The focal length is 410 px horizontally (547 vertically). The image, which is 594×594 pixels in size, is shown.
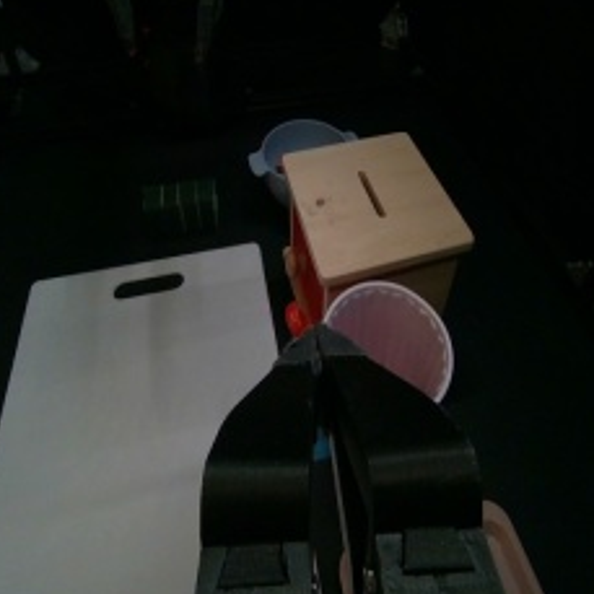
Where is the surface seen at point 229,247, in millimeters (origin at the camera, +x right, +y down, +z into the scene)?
(-84, -46, 511)

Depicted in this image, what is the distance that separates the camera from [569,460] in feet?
1.18

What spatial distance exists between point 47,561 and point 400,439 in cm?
33.6

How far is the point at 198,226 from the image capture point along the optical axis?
521 millimetres

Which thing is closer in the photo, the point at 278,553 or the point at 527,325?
the point at 278,553

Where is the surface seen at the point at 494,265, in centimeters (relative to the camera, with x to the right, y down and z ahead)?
(24.4, -2.9, 50.2)

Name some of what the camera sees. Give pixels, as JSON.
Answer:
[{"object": "red cup", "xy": [392, 338]}]

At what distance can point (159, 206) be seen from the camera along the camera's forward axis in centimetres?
49.7

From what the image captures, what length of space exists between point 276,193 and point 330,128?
11.7 centimetres

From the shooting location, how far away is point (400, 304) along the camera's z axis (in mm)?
325

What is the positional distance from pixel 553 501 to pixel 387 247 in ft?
0.70

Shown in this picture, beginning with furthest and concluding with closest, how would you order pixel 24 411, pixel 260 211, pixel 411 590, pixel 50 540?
pixel 260 211 > pixel 24 411 > pixel 50 540 > pixel 411 590

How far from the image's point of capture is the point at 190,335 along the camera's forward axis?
1.414 feet

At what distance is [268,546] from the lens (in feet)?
0.23

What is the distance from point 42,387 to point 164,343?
117mm

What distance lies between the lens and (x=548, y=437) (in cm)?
37.2

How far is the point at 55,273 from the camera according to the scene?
480 mm

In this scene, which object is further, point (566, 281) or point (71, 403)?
point (566, 281)
